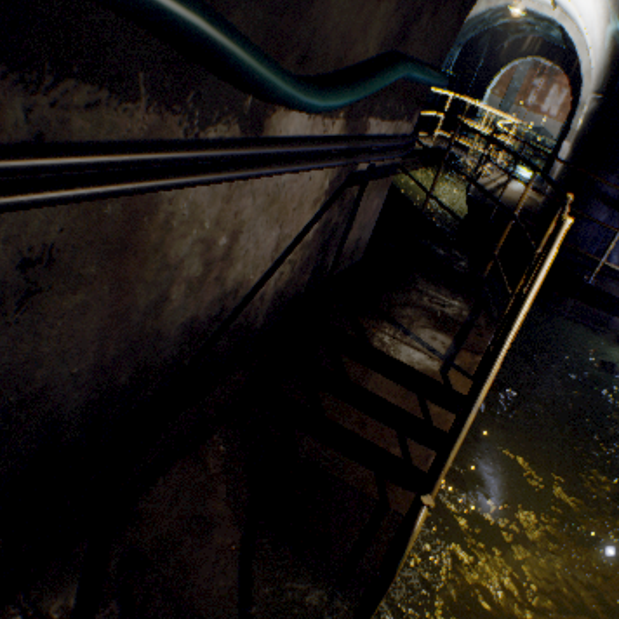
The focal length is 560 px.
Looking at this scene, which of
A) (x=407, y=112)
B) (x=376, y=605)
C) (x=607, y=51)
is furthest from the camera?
(x=607, y=51)

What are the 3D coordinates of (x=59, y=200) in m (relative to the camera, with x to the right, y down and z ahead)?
(-0.68, -0.29, 1.68)

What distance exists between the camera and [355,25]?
9.36 feet

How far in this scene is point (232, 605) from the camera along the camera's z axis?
2694mm

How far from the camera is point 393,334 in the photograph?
402 cm

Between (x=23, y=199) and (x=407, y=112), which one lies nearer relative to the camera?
(x=23, y=199)

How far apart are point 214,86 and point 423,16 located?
199 cm

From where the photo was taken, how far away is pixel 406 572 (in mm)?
3373

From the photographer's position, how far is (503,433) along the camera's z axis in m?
5.15

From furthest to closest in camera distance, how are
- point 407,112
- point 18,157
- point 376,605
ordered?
point 407,112 > point 376,605 > point 18,157

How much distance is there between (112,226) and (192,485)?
1.56 meters

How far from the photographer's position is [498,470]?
4607 mm

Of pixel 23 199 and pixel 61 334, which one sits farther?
pixel 61 334

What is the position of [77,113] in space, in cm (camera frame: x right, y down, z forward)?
(-63, -54, 170)

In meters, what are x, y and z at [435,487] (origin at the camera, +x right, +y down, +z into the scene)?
(0.54, 0.77, 2.27)

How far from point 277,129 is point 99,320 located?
3.92 feet

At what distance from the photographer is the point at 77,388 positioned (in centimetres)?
231

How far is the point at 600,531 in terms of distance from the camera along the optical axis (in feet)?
14.0

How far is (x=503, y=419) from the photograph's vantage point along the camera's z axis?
17.7 feet

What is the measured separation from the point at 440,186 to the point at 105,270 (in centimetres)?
1418

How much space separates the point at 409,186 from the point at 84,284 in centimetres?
1253

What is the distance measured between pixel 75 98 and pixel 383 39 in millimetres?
2092

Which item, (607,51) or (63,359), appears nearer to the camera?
(63,359)
